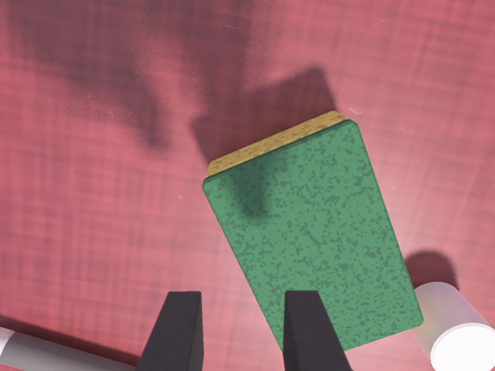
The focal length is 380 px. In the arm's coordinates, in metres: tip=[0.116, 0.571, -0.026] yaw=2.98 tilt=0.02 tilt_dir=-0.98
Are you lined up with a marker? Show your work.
Marker: pixel (50, 355)
Going straight down, the gripper lands at: (244, 253)
Offset right in the picture ≈ -0.101 m
Offset up in the picture ≈ -0.070 m
Picture right, in the arm's axes = (cos(yaw), sin(yaw)) = (cos(2.98), sin(2.98)) = (-0.987, 0.161)
Picture up, in the arm's axes = (-sin(yaw), cos(yaw)) = (-0.161, -0.987)
Move = offset right × picture right + offset up × picture up = -0.101 × (-0.987, 0.161) + (-0.070) × (-0.161, -0.987) = (0.111, 0.053) m
Goal = tip + move = (0.116, 0.571) + (0.111, 0.053) = (0.227, 0.624) m
Distance to move = √(0.111² + 0.053²) = 0.123 m
Lined up (within 0.02 m)? 0.123 ≥ 0.02, so no
